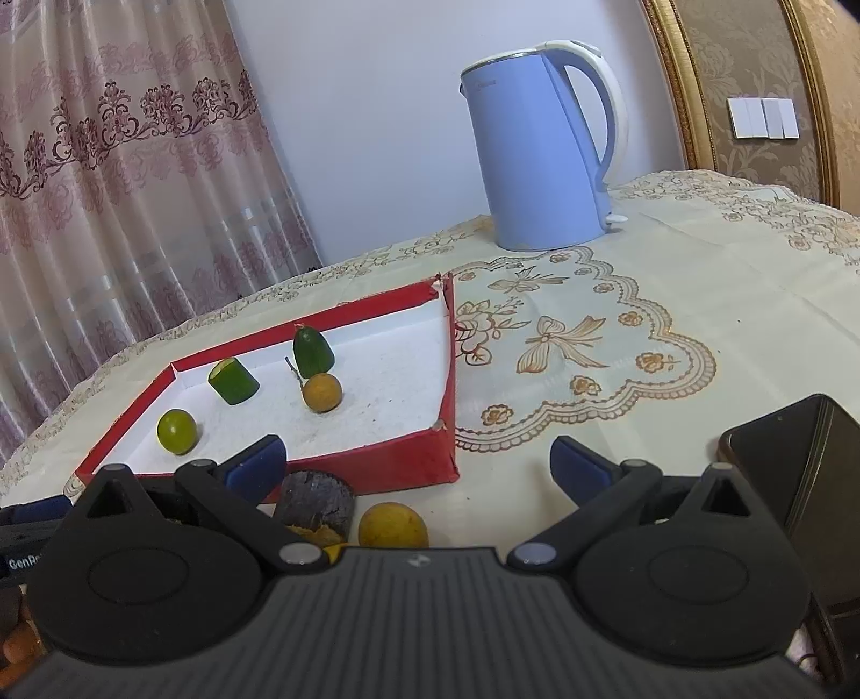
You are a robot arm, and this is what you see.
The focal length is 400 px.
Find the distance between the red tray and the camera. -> The red tray sits 175 mm from the camera.
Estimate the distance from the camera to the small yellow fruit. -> From where the picture was taken, the small yellow fruit is about 141 mm away.
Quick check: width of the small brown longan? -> A gripper closing on the small brown longan needs an opening of about 28 mm.
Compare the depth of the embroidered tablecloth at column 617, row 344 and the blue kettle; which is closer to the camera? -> Comparing the embroidered tablecloth with the blue kettle, the nearer to the camera is the embroidered tablecloth.
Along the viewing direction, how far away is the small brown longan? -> From the lens, the small brown longan is about 262 mm away.
